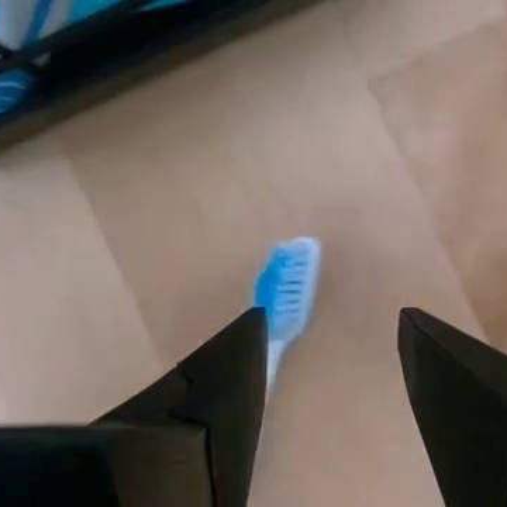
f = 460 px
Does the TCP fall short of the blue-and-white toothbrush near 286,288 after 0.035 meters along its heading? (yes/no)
no
